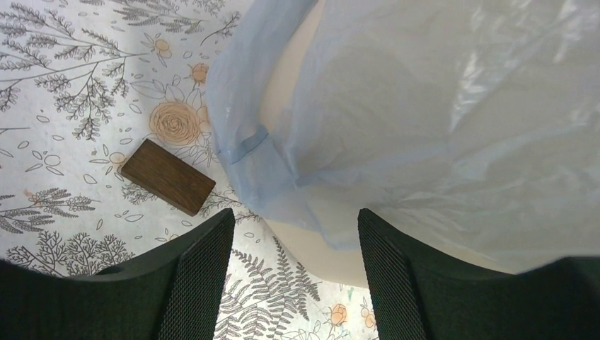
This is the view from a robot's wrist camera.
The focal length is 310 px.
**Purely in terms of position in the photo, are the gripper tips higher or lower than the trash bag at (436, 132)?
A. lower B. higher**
A.

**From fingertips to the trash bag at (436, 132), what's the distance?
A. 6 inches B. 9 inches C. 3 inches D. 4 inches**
C.

